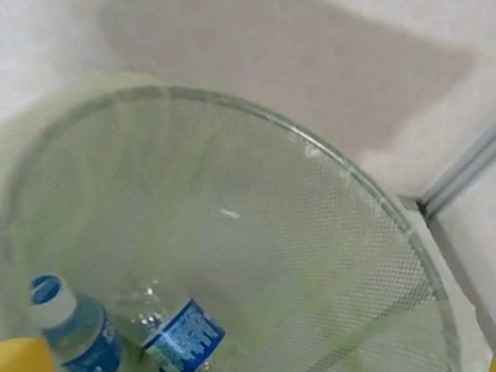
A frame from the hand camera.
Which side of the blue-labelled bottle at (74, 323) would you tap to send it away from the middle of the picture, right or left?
right
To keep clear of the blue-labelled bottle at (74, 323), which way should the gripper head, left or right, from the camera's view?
right
